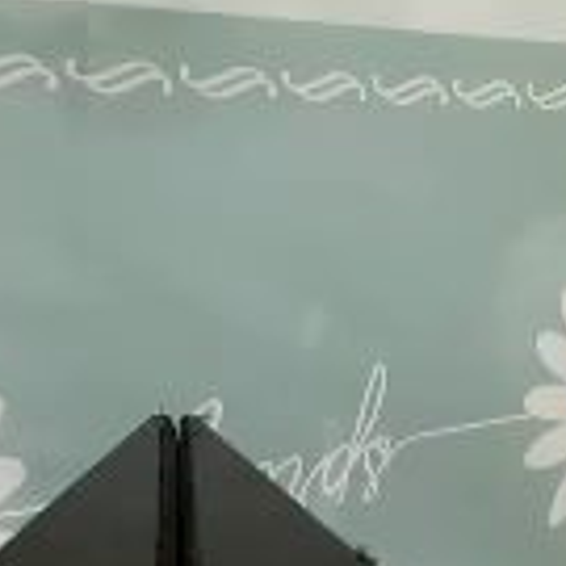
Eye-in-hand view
pixel 73,257 observed depth (inches) ... 10
3D dist pixel 73,257 to pixel 379,81 (inches) ... 5
nearest to cam (pixel 379,81|pixel 14,35) ... pixel 14,35
pixel 203,199 camera range (inches) ... 11
depth at pixel 228,194 (inches) ... 11
pixel 291,471 depth (inches) ... 12
